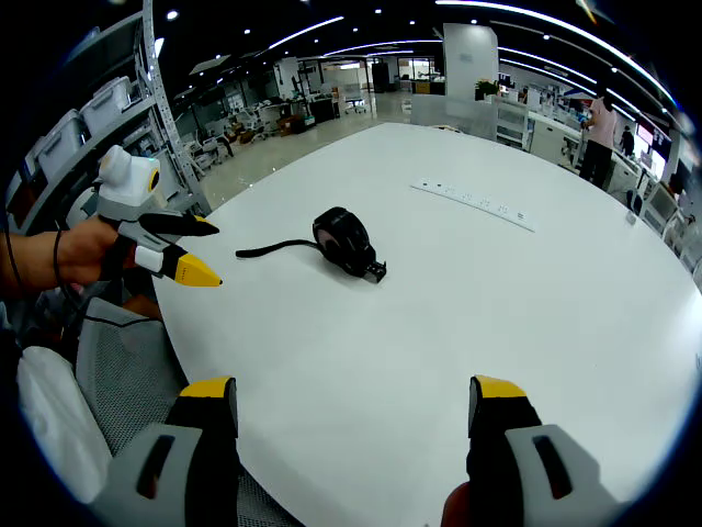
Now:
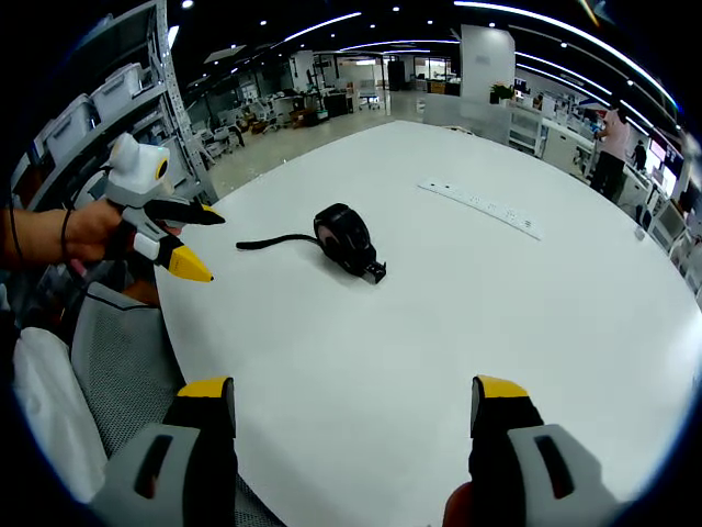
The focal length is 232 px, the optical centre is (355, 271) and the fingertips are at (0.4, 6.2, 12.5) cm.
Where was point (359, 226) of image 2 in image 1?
[358, 228]
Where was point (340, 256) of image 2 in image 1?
[341, 258]
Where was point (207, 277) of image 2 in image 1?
[216, 281]
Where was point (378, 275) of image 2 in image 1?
[379, 275]
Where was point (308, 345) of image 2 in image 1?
[313, 347]
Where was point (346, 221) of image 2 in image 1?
[344, 223]
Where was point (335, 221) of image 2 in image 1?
[334, 224]
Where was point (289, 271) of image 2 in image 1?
[289, 276]
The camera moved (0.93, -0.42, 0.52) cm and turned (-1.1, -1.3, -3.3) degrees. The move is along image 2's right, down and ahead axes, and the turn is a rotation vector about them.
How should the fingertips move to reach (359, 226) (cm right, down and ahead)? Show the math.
In image 1: (358, 228)
Lens distortion: small
Corrected for the turn = (358, 228) rotated by (1.1, 1.3, 3.3) degrees = (366, 224)
Parallax in x = 366 - 359 = 7 px, too small to triangulate
Estimated depth ≈ 29.5 cm
Right of the camera = (x - centre x) × depth / focal length = (359 - 355) × 29.5 / 232 = 0.5 cm
Down from the camera = (y - centre y) × depth / focal length = (226 - 271) × 29.5 / 232 = -5.7 cm
Offset = (right, down, depth) - fingertips = (0.5, -5.7, 29.5) - (0.4, 6.2, 12.5) = (0.1, -11.9, 17.0) cm
If I closed now, would that point be between the fingertips? no
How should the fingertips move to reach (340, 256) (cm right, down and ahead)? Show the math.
In image 1: (341, 258)
Lens distortion: small
Corrected for the turn = (341, 258) rotated by (1.1, 1.3, 3.3) degrees = (347, 253)
Parallax in x = 347 - 340 = 7 px, too small to triangulate
Estimated depth ≈ 31.9 cm
Right of the camera = (x - centre x) × depth / focal length = (340 - 355) × 31.9 / 232 = -2.1 cm
Down from the camera = (y - centre y) × depth / focal length = (256 - 271) × 31.9 / 232 = -2.1 cm
Offset = (right, down, depth) - fingertips = (-2.1, -2.1, 31.9) - (0.4, 6.2, 12.5) = (-2.5, -8.3, 19.4) cm
If I closed now, would that point be between the fingertips? no
